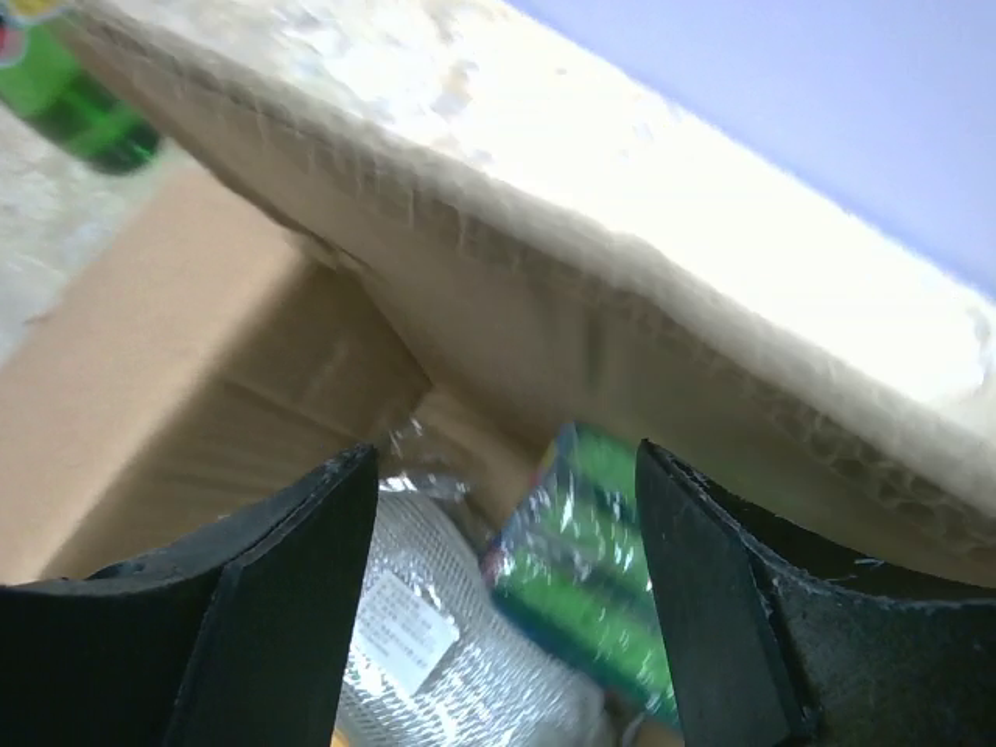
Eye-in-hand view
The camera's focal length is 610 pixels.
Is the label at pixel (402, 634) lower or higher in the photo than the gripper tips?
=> lower
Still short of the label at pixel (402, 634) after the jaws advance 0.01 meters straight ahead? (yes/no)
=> yes
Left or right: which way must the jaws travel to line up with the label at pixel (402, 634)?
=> left
